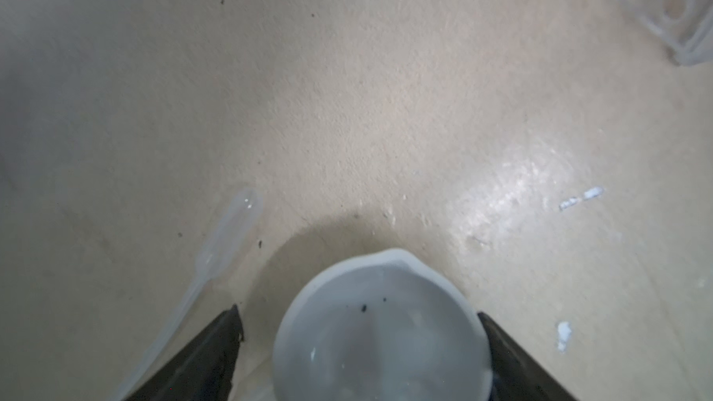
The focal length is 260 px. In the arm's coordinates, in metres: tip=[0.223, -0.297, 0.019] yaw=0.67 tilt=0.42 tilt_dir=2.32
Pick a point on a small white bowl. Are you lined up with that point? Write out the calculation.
Small white bowl: at (381, 341)
Going straight down, the gripper lands at: (353, 324)
Offset right in the picture ≈ 0.011 m
Offset up in the picture ≈ -0.006 m
Picture right, in the arm's axes = (cos(yaw), sin(yaw)) = (cos(0.67), sin(0.67)) = (0.784, 0.621)
Picture up, in the arm's axes = (-sin(yaw), cos(yaw)) = (-0.621, 0.784)
Move = offset right · picture right + offset up · picture up = 0.011 · (0.784, 0.621) + (-0.006) · (-0.621, 0.784) = (0.012, 0.002) m
Goal = tip + move = (0.223, -0.297) + (0.012, 0.002) = (0.235, -0.295) m
Length of the move = √(0.012² + 0.002²) = 0.012 m
Lined up (within 0.02 m)? 0.012 < 0.02, so yes
